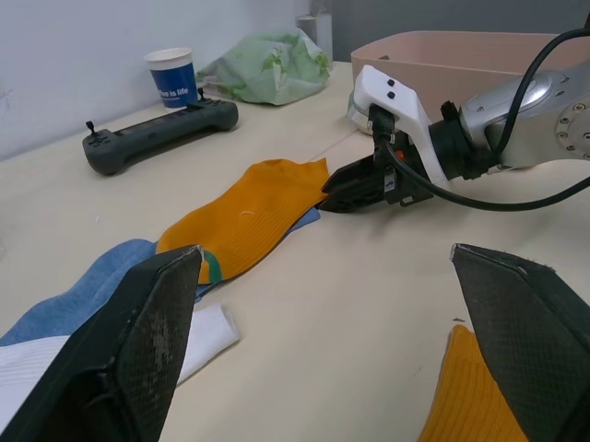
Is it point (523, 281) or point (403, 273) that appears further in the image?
point (403, 273)

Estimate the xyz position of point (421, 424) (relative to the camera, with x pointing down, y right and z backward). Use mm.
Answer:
(104, 65, -184)

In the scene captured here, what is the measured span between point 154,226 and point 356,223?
0.200m

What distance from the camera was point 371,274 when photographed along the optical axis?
0.275 meters

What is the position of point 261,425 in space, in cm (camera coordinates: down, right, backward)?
(11.0, -1.8, -19.3)

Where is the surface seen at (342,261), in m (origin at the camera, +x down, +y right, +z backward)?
(0.033, 0.038, -0.292)

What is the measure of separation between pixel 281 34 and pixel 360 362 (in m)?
0.605

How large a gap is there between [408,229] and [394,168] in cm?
5.7

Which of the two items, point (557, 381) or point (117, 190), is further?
point (117, 190)

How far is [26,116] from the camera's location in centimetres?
57.2

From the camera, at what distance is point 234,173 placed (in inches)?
17.10

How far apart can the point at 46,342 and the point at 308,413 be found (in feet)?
0.585

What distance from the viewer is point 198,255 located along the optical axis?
10.0 cm

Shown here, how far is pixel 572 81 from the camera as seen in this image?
22.9 cm

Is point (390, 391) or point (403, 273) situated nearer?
point (390, 391)

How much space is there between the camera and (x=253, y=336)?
243 millimetres

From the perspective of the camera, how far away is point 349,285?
269 millimetres

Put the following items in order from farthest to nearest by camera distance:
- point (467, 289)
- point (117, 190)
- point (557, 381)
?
point (117, 190) > point (467, 289) > point (557, 381)

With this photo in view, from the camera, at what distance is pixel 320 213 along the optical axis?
1.139 feet

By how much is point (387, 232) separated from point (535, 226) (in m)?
0.117

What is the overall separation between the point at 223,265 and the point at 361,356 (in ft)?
0.407

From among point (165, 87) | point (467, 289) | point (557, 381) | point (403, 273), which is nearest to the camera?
point (557, 381)

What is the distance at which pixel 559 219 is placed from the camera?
0.293 meters
